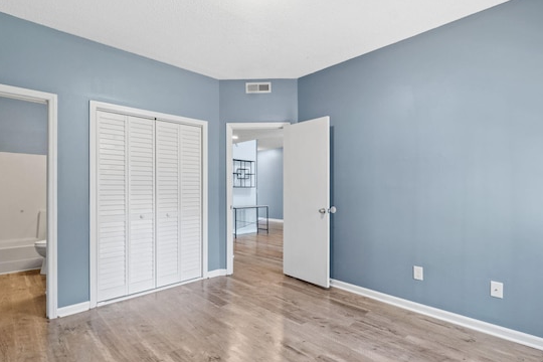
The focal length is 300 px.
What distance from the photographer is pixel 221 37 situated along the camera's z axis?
2.92 m

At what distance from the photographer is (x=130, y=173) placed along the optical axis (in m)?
3.30

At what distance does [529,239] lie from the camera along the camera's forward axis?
2.20 meters

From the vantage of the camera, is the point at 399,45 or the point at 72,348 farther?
the point at 399,45

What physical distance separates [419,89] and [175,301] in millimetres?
3236

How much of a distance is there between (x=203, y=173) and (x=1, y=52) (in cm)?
213

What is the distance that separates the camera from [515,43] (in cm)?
226

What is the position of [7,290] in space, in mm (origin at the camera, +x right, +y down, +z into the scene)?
(-2972, 1231, 3551)

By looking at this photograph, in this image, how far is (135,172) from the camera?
3337 millimetres

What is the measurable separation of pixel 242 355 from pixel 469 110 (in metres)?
2.66

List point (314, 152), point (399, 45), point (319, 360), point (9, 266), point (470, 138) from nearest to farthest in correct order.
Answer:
point (319, 360), point (470, 138), point (399, 45), point (314, 152), point (9, 266)

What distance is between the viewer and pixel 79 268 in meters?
2.95

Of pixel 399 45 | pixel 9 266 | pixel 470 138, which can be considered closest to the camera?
pixel 470 138

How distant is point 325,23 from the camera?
104 inches

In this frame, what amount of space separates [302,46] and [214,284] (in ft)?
9.47

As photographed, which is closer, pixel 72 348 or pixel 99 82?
pixel 72 348

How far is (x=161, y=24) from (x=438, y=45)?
2.51 meters

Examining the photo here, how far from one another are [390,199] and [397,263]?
2.12 feet

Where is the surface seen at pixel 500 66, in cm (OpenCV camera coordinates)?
(183, -91, 234)

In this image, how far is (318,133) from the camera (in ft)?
11.6

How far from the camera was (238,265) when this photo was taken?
4507mm

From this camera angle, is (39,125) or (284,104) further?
(39,125)

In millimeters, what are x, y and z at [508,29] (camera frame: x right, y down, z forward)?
(1867, -1192, 2295)
